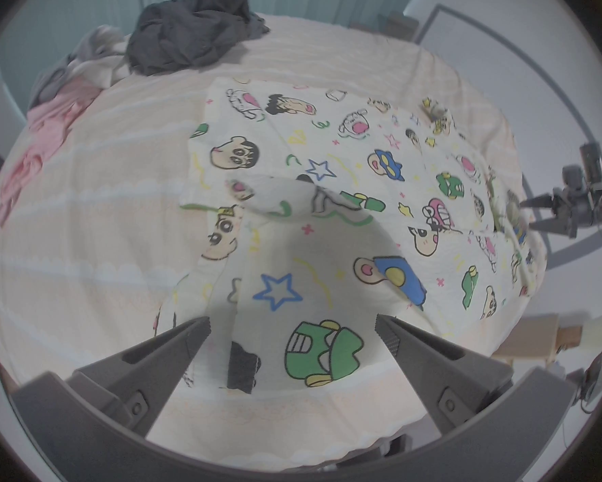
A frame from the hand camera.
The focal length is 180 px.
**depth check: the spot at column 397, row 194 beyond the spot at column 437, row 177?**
no

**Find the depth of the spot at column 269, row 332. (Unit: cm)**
9.7 cm

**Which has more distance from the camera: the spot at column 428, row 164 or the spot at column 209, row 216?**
the spot at column 428, row 164

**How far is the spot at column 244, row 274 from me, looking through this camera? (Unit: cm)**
10.4 cm

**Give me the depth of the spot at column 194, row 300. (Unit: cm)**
9.1 cm

